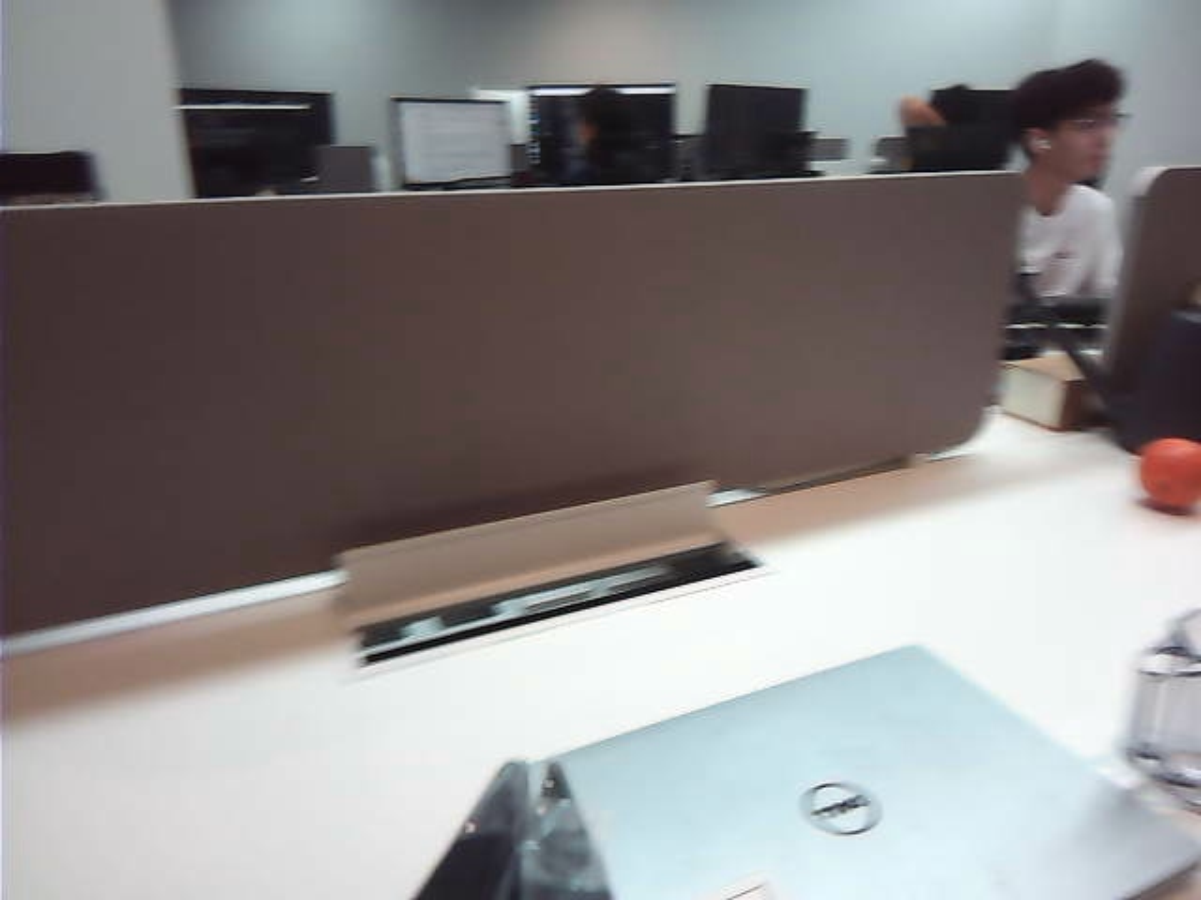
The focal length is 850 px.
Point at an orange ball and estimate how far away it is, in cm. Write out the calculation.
Pixel: (1170, 471)
Endpoints: (1169, 439), (1169, 512)
Size in the image = 512 - 439 = 73 px
Real size ≈ 8.3 cm
Depth = focal length * real size / size in the image = 850 * 8.3 / 73 = 96.6 cm
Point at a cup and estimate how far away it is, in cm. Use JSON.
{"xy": [1173, 724], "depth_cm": 51.8}
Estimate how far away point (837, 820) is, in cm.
48.7
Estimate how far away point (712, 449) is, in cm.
90.3
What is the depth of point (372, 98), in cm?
520.0
